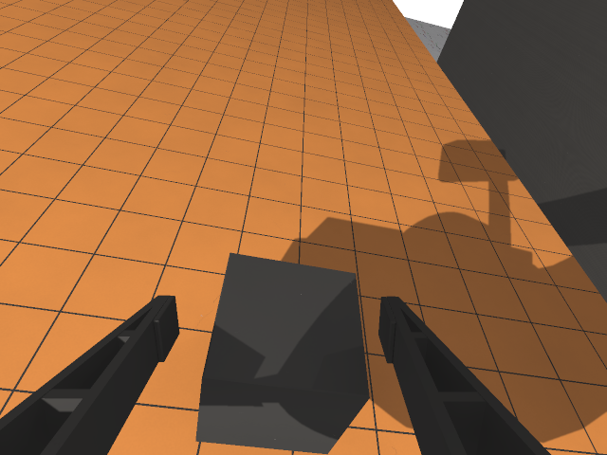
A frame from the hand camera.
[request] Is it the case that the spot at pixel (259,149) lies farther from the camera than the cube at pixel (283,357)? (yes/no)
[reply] Yes.
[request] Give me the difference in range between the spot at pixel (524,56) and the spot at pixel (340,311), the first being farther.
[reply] Roughly 71.5 centimetres.
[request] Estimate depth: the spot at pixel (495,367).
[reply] Around 20.7 centimetres.
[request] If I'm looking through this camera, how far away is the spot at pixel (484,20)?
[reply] Close to 106.6 centimetres.
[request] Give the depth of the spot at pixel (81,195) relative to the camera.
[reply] 23.2 centimetres, roughly.
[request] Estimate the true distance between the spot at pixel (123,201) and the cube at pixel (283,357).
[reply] 16.3 centimetres
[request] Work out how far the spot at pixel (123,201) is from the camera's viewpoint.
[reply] It's roughly 23.7 centimetres from the lens.
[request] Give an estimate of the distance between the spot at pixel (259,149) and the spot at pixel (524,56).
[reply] That's roughly 82.3 centimetres.
